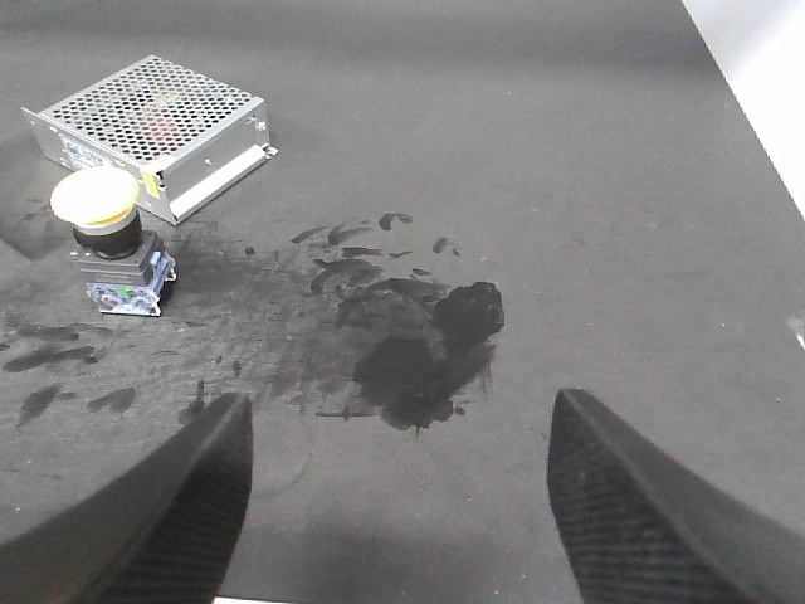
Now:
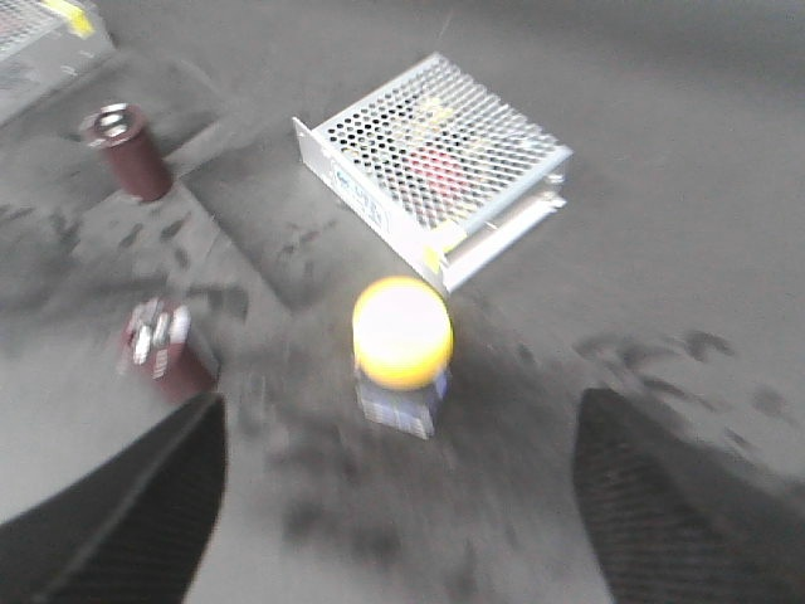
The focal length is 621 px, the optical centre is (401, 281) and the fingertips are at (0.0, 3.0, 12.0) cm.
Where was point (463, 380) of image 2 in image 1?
[194, 277]
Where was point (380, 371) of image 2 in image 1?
[83, 223]
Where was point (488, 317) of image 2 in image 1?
[216, 232]
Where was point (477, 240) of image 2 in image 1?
[197, 174]
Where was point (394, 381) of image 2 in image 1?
[96, 226]
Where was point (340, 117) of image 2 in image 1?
[65, 102]
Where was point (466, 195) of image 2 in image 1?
[177, 137]
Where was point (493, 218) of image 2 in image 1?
[204, 150]
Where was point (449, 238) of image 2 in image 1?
[162, 163]
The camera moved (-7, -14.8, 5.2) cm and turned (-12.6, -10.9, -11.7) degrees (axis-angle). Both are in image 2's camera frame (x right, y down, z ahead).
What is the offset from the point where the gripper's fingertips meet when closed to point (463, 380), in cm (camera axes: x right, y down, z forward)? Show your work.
In image 1: (194, 277)
Lens distortion: small
Without the rotation = (194, 277) rotated by (12.6, 10.9, 11.7) degrees = (333, 112)
Parallax in y = 112 − 380 = -268 px
Pixels from centre = 112 − 281 = -169 px
Depth = (focal length × move down − pixels from centre × move ahead) / parallax = (621 × (-14.8) − (-169) × 5.2) / (-268) = (-9190.8 − (-878.8)) / (-268) = -8312 / (-268) = 31.0 cm
Right of the camera = (x − centre x) × depth / focal length = (463 − 401) × 31.0 / 621 = 3.1 cm
Down from the camera = (y − centre y) × depth / focal length = (380 − 281) × 31.0 / 621 = 4.9 cm
Offset = (right, down, depth) − fingertips = (3.1, 4.9, 31.0) − (0.0, 3.0, 12.0) = (3.1, 1.9, 19.0) cm
Would closing now pinch that exact spot? no
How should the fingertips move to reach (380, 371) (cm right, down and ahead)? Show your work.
In image 1: (83, 223)
Lens distortion: small
Without the rotation = (83, 223) rotated by (12.6, 10.9, 11.7) degrees = (238, 39)
Parallax in y = 39 − 371 = -332 px
Pixels from centre = 39 − 281 = -242 px
Depth = (focal length × move down − pixels from centre × move ahead) / parallax = (621 × (-14.8) − (-242) × 5.2) / (-332) = (-9190.8 − (-1258.4)) / (-332) = -7932.4 / (-332) = 23.9 cm
Right of the camera = (x − centre x) × depth / focal length = (380 − 401) × 23.9 / 621 = -0.8 cm
Down from the camera = (y − centre y) × depth / focal length = (371 − 281) × 23.9 / 621 = 3.5 cm
Offset = (right, down, depth) − fingertips = (-0.8, 3.5, 23.9) − (0.0, 3.0, 12.0) = (-0.8, 0.5, 11.9) cm
Would closing now pinch that exact spot? no
